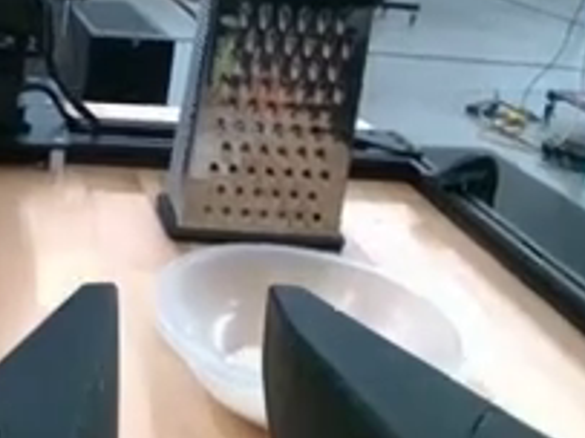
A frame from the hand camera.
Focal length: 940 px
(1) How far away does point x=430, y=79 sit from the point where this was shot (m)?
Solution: 4.46 metres
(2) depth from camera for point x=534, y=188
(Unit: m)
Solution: 3.67 metres
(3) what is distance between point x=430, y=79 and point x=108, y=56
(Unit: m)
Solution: 2.32 metres
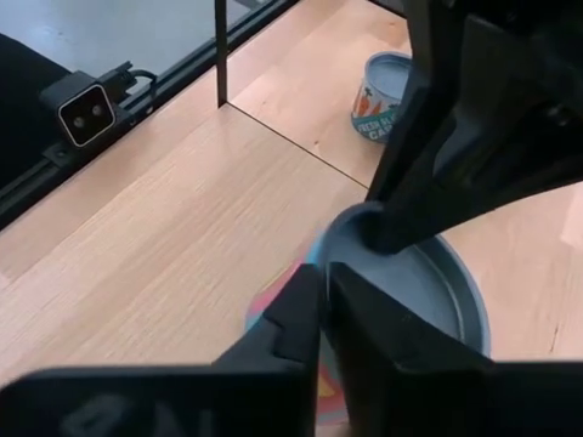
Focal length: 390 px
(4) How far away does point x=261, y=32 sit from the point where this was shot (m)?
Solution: 0.46 metres
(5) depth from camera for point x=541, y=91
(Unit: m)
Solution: 0.08 metres
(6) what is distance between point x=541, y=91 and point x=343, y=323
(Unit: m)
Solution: 0.07 metres
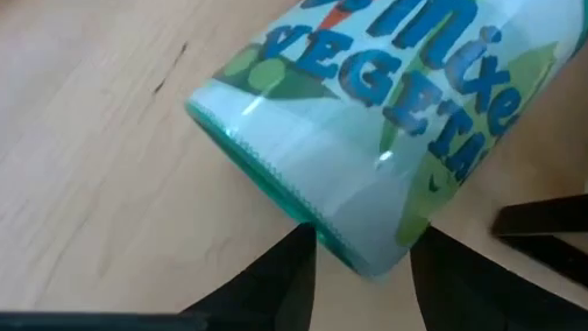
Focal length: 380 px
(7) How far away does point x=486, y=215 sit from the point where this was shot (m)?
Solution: 0.13 metres
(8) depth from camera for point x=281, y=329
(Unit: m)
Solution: 0.06 metres
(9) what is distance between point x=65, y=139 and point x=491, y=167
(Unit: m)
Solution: 0.15 metres
